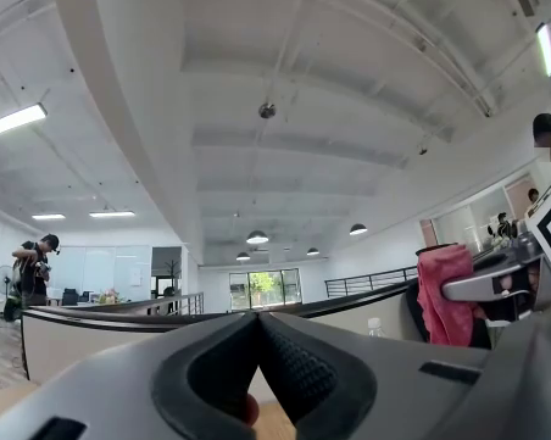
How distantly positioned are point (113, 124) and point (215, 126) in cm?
209.8

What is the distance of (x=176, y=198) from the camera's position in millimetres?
2326

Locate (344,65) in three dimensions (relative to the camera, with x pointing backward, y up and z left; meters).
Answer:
(-2.036, 2.091, -0.976)

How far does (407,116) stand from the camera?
9.417 ft

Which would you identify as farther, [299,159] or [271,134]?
[299,159]

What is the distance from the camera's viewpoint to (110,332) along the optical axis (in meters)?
0.343

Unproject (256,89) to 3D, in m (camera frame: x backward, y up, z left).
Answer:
(-2.285, 1.846, 0.230)

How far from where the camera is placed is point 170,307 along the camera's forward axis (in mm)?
2473

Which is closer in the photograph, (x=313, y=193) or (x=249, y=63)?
(x=249, y=63)

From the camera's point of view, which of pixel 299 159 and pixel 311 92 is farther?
pixel 299 159

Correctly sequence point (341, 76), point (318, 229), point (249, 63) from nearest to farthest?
1. point (249, 63)
2. point (341, 76)
3. point (318, 229)

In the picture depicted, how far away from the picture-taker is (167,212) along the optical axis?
88.67 inches

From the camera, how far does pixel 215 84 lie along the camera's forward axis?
2.082 meters

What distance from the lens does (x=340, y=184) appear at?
488.2cm

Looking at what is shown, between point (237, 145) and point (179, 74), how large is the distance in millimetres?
1509

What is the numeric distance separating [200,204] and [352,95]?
4.042 meters

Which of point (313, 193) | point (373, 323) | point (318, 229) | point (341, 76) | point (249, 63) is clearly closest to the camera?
point (373, 323)

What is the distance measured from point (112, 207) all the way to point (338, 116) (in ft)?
18.160

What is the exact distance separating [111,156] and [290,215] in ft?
15.480

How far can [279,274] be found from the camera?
5838 millimetres

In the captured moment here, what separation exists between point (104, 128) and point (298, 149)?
3.422 metres

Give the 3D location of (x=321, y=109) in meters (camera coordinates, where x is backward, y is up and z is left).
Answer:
(-2.746, 1.806, -0.771)

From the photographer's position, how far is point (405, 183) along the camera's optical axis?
4.568 metres
